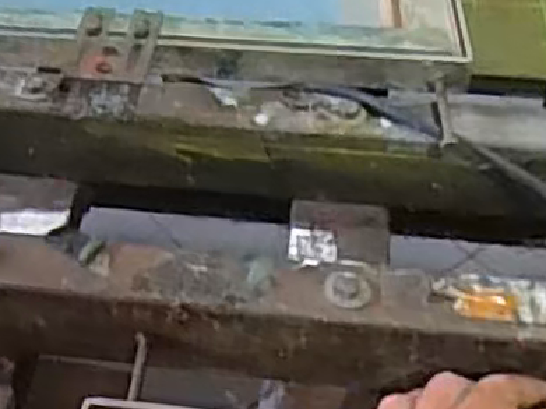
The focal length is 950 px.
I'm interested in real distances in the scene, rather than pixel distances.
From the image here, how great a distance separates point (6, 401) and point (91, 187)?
0.169m

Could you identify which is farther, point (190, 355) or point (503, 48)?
point (503, 48)

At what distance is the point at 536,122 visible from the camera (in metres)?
0.584

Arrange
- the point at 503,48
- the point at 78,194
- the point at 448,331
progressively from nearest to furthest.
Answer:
the point at 448,331
the point at 78,194
the point at 503,48

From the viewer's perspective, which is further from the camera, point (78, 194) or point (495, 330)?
point (78, 194)

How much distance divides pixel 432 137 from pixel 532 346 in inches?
5.63

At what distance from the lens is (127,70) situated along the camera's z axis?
0.567 meters

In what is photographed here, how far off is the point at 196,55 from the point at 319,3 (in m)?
0.119

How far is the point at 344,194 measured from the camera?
0.608 m

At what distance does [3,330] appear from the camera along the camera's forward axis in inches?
19.92

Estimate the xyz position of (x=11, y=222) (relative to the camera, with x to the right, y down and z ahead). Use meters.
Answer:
(-0.165, 0.012, 0.592)

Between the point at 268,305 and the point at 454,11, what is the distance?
0.852 ft

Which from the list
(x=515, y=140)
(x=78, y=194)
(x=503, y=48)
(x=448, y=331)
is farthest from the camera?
(x=503, y=48)

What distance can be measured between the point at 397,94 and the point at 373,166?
0.047 metres

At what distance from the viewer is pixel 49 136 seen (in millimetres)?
595

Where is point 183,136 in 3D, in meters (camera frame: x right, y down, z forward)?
(-0.055, -0.042, 0.580)

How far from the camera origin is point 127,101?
1.928ft

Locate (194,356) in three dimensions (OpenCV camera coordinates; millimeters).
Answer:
(-41, 79, 502)

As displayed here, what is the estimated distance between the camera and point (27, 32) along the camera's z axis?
0.593 metres

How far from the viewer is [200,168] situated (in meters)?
0.609

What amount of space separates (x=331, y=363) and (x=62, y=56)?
9.86 inches

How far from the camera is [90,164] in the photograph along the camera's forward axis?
617mm

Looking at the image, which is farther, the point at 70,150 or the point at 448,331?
the point at 70,150
